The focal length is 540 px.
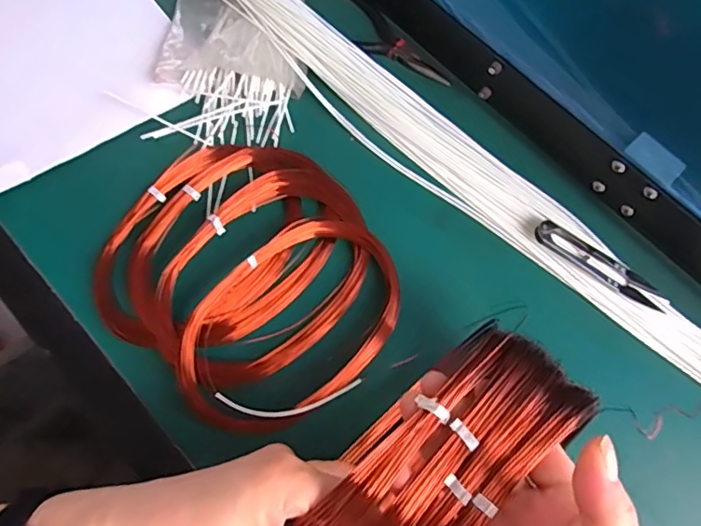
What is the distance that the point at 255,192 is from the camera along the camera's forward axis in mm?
390

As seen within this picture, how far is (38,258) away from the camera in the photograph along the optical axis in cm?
38.6

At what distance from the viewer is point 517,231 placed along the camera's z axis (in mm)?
402

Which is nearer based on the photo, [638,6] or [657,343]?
[657,343]

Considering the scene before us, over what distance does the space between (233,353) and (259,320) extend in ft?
0.100

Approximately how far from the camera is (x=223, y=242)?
1.275 ft

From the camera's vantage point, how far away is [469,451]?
241mm

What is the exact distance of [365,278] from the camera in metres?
0.383

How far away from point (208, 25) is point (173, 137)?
108mm

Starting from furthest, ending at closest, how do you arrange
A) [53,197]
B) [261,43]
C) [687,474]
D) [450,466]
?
[261,43], [53,197], [687,474], [450,466]

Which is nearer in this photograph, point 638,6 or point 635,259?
point 635,259

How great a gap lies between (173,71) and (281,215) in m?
0.150

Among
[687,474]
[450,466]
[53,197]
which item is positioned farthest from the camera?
[53,197]

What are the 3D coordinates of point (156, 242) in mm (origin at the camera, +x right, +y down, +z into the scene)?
(-136, -15, 380)

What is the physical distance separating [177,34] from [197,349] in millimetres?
260

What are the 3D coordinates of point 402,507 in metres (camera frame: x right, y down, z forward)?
(0.022, 0.106, 0.235)

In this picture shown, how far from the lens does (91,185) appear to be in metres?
0.408

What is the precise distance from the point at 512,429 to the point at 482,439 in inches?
0.57

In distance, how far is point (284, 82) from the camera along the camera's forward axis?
43.7cm

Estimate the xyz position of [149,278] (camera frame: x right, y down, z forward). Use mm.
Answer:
(-137, 10, 369)

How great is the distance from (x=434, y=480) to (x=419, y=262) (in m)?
0.199

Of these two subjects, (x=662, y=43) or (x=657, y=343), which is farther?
(x=662, y=43)

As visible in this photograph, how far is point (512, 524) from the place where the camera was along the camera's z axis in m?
0.234
